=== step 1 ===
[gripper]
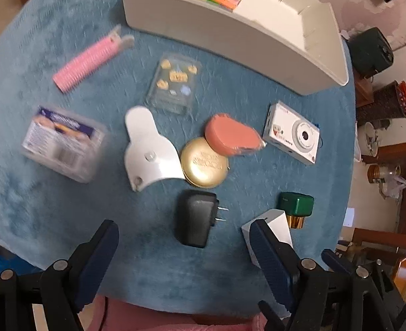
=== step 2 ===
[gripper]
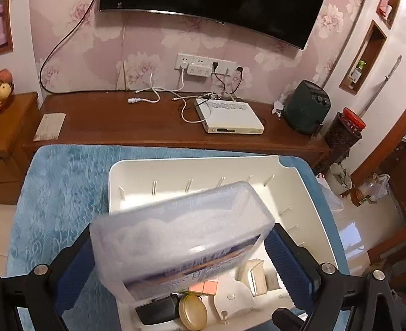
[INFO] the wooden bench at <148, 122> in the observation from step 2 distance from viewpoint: 88.3 cm
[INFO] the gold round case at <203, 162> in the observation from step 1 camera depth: 21.4 cm
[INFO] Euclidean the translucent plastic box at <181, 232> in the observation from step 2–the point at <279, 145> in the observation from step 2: 105.5 cm
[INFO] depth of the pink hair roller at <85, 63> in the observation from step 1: 17.8 cm
